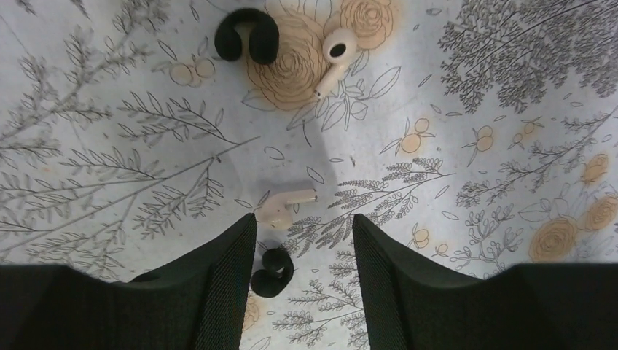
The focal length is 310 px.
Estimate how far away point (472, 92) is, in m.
0.169
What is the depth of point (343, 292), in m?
0.194
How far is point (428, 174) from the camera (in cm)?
18.0
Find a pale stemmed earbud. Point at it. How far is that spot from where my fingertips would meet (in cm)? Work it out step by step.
Where the fingertips would meet: at (305, 217), depth ≈ 14.9 cm
Pale stemmed earbud: at (337, 47), depth ≈ 13.2 cm
Forward = object depth − fingertip depth = 13.2 − 14.9 = -1.7 cm
Right of the fingertips ≈ 1.4 cm
Down from the fingertips ≈ -7.4 cm
Straight-line distance = √(forward² + right² + down²) = √((-1.7)² + 1.4² + (-7.4)²) = 7.7 cm
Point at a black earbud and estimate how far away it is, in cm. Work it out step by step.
Location: (264, 33)
Edge pixels: (216, 32), (278, 38)
Size in the image = √((278 − 216)² + (38 − 32)²) = 62 px
True size ≈ 2.6 cm
Depth = focal length × true size / size in the image = 310 × 2.6 / 62 = 13.0 cm
